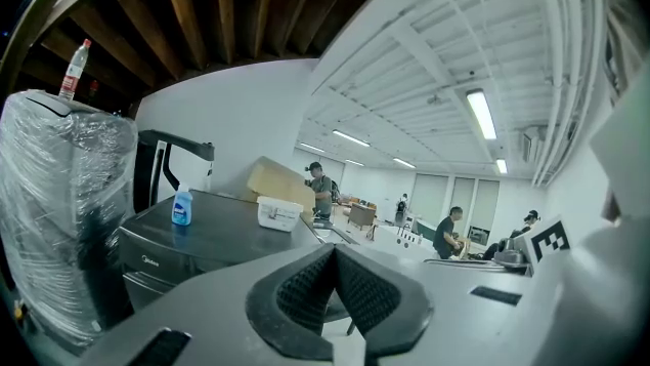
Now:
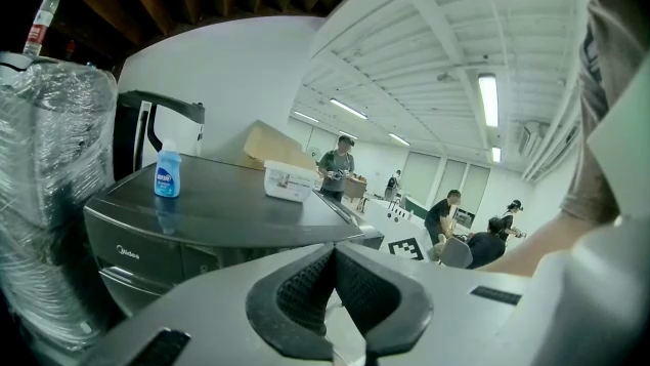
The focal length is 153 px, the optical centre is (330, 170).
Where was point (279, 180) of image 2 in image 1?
[269, 213]
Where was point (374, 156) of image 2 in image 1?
[381, 181]
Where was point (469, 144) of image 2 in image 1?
[473, 159]
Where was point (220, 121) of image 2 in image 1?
[228, 158]
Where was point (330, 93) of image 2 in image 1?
[332, 125]
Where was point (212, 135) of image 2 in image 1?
[220, 171]
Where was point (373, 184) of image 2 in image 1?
[382, 209]
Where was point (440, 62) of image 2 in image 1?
[429, 85]
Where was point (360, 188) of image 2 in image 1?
[369, 214]
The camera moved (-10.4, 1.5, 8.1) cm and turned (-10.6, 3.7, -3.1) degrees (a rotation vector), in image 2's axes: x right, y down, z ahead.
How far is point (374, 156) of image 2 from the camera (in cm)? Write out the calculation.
In image 1: (381, 181)
Lens distortion: small
Without the rotation = (381, 181) rotated by (10.6, -3.7, 3.1) degrees = (370, 155)
Parallax in x = 370 − 374 = -4 px, too small to triangulate
Estimated depth ≈ 538.9 cm
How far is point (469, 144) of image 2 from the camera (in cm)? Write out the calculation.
In image 1: (473, 159)
Lens distortion: too large to triangulate
Estimated depth ≈ 346.6 cm
